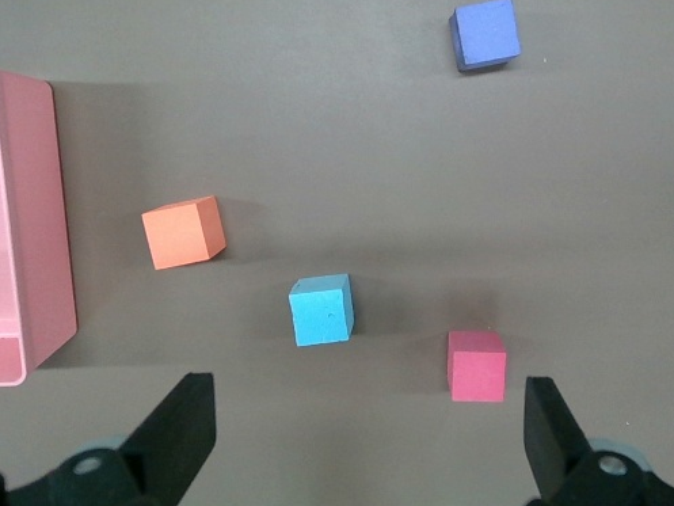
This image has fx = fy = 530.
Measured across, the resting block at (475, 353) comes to 2.5 in.
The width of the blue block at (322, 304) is 2.5 in.
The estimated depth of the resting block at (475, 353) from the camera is 22.8 in.
